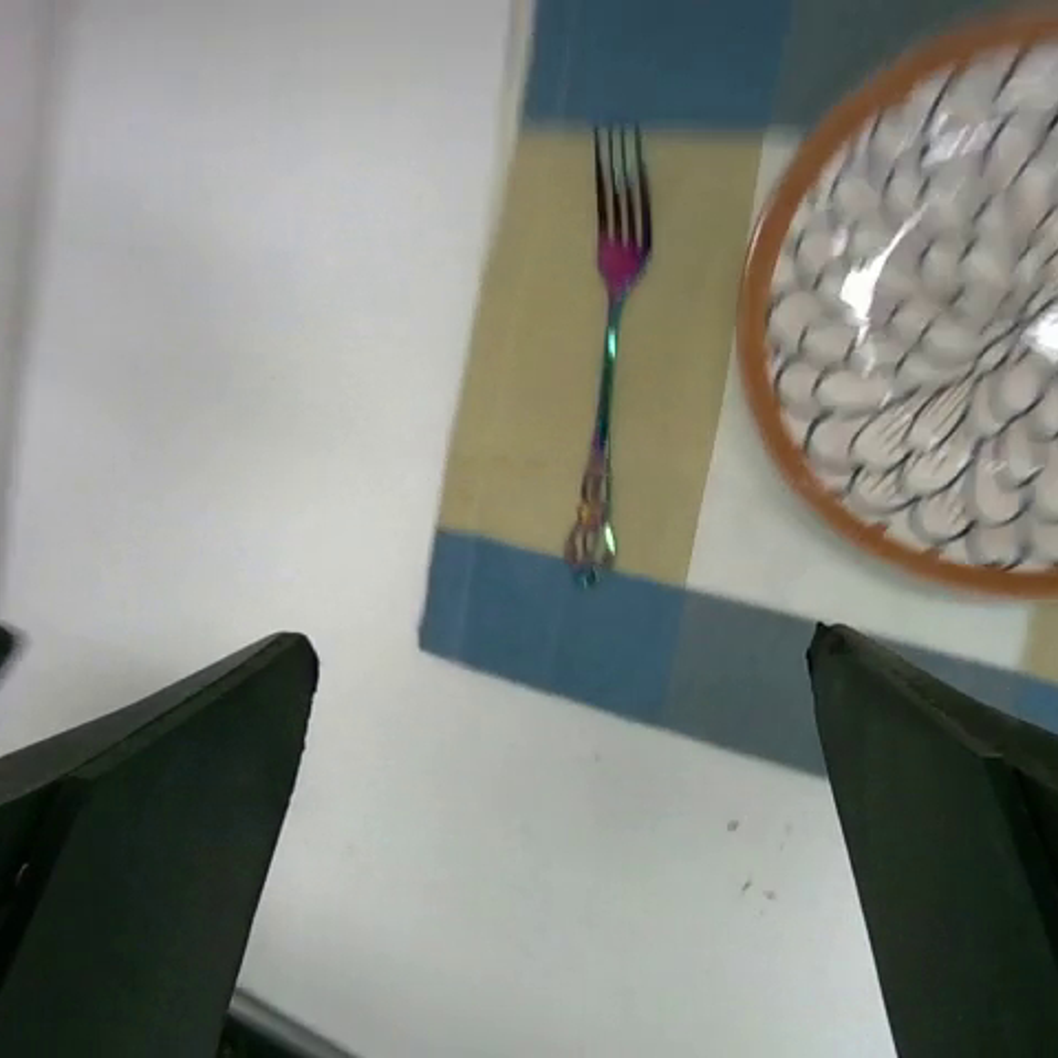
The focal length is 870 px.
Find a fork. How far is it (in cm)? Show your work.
Position in the image: (622, 188)
Endpoints: (595, 581), (626, 128)
Size in pixels = √((626 - 595)² + (581 - 128)²) = 454 px
Actual size ≈ 20.5 cm
Depth = focal length · actual size / size in pixels = 870 · 20.5 / 454 = 39.3 cm
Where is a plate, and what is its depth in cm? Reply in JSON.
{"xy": [1015, 309], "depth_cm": 32.3}
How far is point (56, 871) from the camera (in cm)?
7.8
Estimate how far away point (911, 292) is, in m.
0.338
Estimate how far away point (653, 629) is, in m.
0.393
